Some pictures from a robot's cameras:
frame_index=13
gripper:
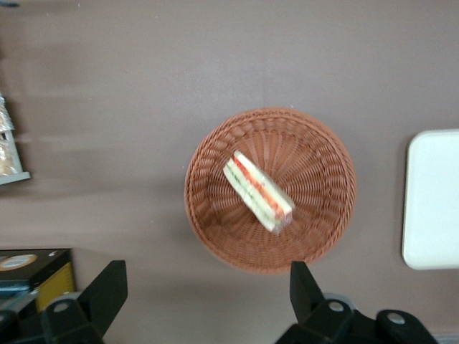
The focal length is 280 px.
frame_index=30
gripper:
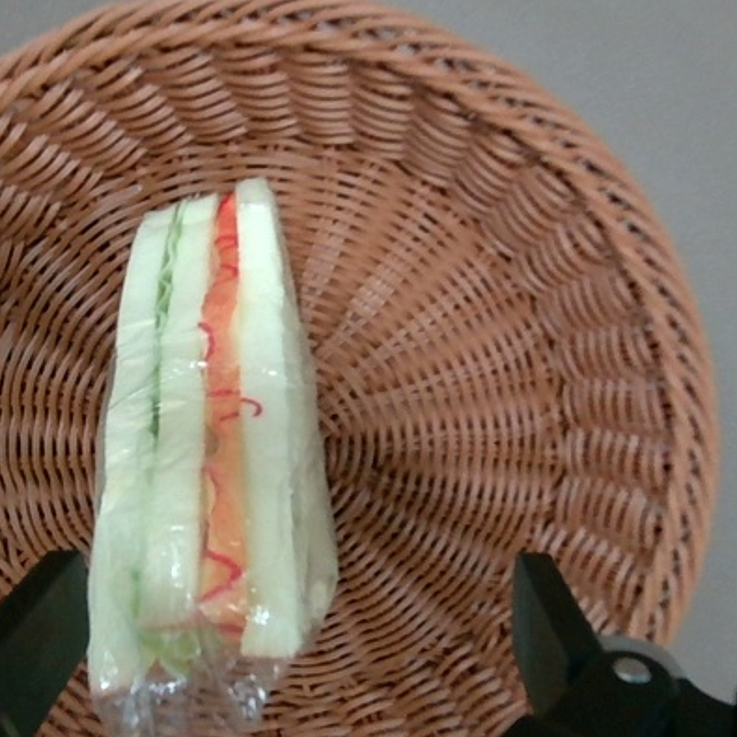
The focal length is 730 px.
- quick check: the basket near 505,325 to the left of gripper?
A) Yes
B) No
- B
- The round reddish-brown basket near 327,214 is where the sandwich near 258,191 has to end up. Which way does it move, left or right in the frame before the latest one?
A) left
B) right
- B
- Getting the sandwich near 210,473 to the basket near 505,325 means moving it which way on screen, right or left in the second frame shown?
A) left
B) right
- B
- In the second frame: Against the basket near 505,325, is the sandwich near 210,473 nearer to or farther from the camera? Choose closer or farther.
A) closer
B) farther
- A
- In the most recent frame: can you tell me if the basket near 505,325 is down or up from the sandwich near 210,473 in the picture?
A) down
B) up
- B
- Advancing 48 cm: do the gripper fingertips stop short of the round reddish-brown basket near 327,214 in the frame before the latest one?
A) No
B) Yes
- A
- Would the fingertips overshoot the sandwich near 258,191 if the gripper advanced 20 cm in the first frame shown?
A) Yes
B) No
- B
